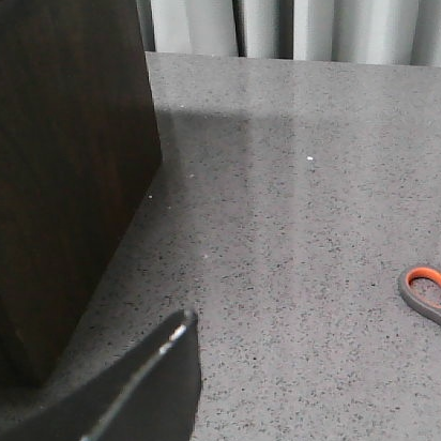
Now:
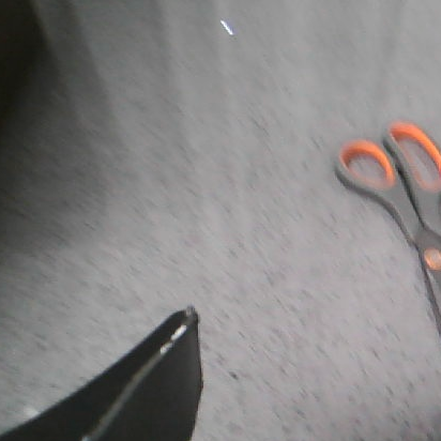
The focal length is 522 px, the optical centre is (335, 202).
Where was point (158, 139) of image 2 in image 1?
[248, 249]
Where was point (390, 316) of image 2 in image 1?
out of view
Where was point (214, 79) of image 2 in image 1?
[298, 201]
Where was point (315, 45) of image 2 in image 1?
[385, 178]
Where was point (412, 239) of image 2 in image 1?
out of view
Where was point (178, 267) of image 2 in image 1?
[258, 365]
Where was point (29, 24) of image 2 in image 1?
[154, 146]
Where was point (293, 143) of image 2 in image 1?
[364, 263]
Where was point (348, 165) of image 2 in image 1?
[412, 287]
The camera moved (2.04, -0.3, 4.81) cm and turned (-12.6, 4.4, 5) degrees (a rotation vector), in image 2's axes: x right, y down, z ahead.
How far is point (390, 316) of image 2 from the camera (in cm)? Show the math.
Match in image 1: out of view, so can't triangulate
Depth ≈ 29.7 cm
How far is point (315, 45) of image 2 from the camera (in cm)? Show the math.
Match in image 1: (385, 178)
Lens distortion: small
Without the rotation = (385, 178) rotated by (12.6, -4.4, -5) degrees = (338, 58)
Disparity in x = 338 − 315 = 23 px
Pixels from centre = 338 − 335 = 3 px
Depth = (focal length × move right − pixels from centre × move ahead) ÷ disparity = (522 × 2.04 − 3 × 4.81) ÷ 23 = (1064.88 − 14.43) ÷ 23 = 1050.45 ÷ 23 = 45.7 cm
